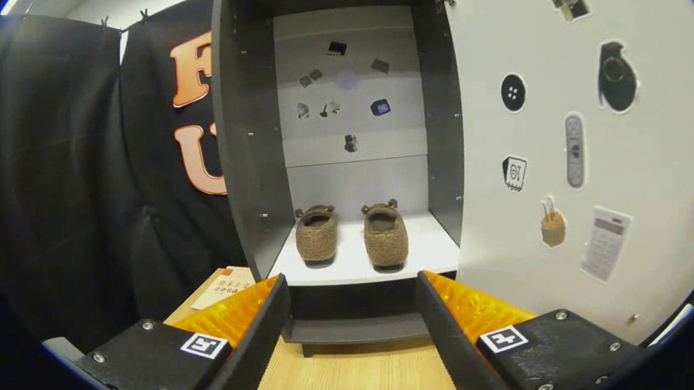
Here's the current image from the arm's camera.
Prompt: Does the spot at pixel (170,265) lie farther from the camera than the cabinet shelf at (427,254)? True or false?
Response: true

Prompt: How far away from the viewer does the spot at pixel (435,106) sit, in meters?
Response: 0.509

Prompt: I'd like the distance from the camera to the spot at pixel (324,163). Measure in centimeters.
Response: 63.5

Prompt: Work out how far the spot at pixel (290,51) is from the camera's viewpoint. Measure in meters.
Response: 0.551

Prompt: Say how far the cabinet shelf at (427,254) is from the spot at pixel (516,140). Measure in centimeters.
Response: 30.5

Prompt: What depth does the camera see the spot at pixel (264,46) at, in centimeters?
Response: 47.3

